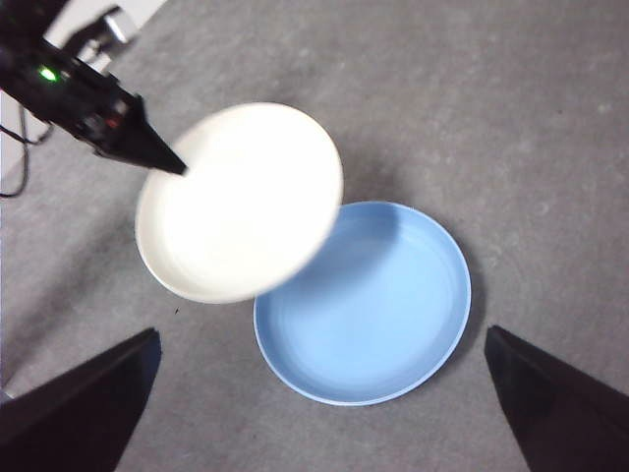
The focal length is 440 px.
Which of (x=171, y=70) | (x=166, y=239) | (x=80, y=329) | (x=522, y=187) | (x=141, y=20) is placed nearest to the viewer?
(x=166, y=239)

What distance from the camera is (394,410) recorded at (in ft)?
1.182

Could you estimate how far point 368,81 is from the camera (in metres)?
0.592

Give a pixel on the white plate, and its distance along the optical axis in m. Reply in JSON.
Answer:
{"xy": [238, 202], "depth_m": 0.412}

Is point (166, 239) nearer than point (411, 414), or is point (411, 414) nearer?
point (411, 414)

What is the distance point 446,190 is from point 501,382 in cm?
36.8

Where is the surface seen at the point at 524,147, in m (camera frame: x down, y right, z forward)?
(-0.091, 0.208, 0.459)

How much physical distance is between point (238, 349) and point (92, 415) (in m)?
0.349

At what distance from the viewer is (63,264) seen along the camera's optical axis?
57.5cm

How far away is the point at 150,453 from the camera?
40.1 centimetres

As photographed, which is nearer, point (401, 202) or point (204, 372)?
point (204, 372)

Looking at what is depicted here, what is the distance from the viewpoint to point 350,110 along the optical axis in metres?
0.571

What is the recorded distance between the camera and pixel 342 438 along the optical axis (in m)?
0.361

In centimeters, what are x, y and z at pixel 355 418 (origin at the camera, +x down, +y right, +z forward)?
(15.1, 2.7, 36.6)

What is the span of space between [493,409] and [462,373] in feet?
0.113

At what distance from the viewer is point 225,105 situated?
0.660m

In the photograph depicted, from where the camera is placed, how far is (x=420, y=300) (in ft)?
1.311

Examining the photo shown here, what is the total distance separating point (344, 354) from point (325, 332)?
28 millimetres
